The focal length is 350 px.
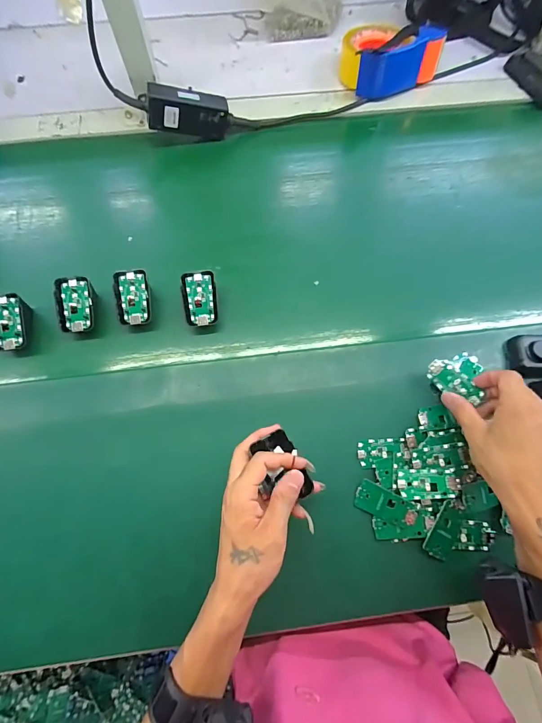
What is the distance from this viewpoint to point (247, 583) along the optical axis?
0.279 metres

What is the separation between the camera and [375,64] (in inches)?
21.67

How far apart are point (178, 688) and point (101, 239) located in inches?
26.65

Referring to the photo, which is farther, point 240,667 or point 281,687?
point 240,667

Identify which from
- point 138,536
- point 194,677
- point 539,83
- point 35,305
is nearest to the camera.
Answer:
point 194,677

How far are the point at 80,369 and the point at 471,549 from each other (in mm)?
525

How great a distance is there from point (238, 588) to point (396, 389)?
277 mm

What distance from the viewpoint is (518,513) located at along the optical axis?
31.4cm

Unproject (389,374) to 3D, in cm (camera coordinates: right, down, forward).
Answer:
(14.9, 1.6, 43.8)

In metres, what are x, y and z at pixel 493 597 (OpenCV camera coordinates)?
(0.201, 0.213, 0.315)

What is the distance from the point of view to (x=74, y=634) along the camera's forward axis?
35.3cm

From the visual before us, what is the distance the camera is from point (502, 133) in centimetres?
64.5

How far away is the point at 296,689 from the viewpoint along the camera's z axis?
324 millimetres

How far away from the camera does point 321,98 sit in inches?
23.11

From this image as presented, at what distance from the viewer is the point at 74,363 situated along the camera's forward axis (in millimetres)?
473

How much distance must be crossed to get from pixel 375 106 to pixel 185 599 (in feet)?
2.512

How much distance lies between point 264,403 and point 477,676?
403 millimetres

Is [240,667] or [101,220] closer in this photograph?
[240,667]

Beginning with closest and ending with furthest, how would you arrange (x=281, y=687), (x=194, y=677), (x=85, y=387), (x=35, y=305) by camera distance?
(x=194, y=677), (x=281, y=687), (x=85, y=387), (x=35, y=305)

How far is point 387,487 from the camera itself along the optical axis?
39.1 centimetres

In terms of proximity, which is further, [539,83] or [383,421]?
[539,83]

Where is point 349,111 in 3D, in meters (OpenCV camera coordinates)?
(0.134, -0.424, 0.592)

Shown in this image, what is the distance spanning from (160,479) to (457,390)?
0.356 m
